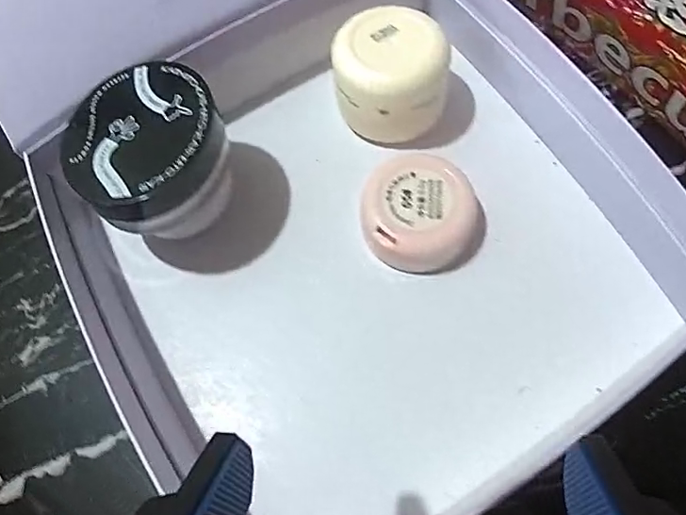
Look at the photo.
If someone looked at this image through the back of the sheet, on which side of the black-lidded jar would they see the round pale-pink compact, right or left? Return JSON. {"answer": "left"}
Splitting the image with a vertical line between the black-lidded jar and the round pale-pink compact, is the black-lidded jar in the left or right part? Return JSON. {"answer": "left"}
